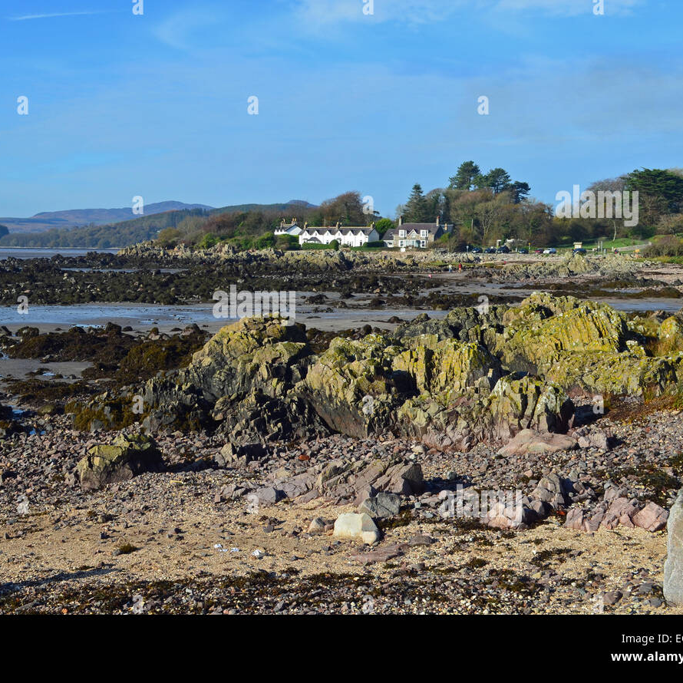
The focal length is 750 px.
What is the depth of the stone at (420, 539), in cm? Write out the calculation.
Endpoints: (408, 541), (436, 540)
Physical span ≈ 26.9 cm
Span in the image = √((436 - 408)² + (541 - 540)²) = 28 px
Distance from the camera = focal length · physical span / span in the image = 750 · 26.9 / 28 = 720.5 cm
